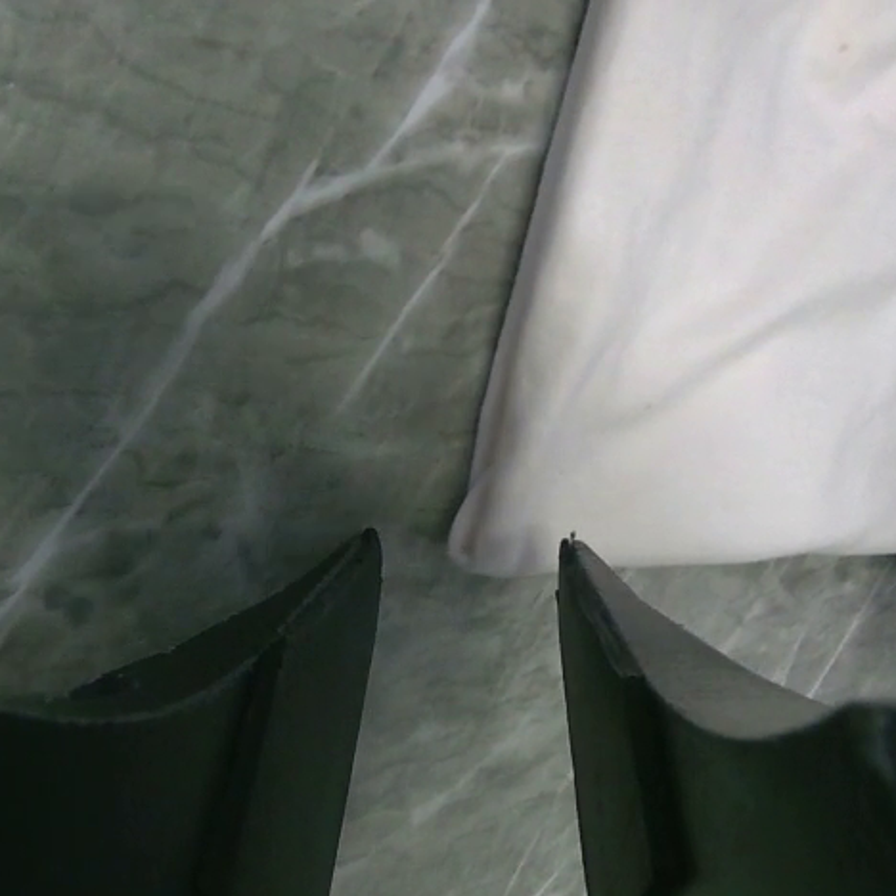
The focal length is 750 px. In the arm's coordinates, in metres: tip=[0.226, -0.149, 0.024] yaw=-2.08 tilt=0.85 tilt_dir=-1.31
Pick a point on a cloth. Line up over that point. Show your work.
Cloth: pixel (810, 205)
Where the gripper would land: (425, 529)
Gap right in the image: about 0.103 m
Gap up in the image: about 0.067 m
Image right, in the arm's axes = (cos(yaw), sin(yaw)) = (cos(-2.08), sin(-2.08)) = (-0.487, -0.873)
Image up, in the arm's axes = (-sin(yaw), cos(yaw)) = (0.873, -0.487)
Move = gap right * image right + gap up * image up = 0.103 * (-0.487, -0.873) + 0.067 * (0.873, -0.487) = (0.008, -0.123) m
Goal = tip + move = (0.226, -0.149) + (0.008, -0.123) = (0.234, -0.272) m
Distance to move = sqrt(0.008^2 + (-0.123)^2) = 0.123 m
Lined up to begin with (within 0.02 m)? 0.123 >= 0.02, so no
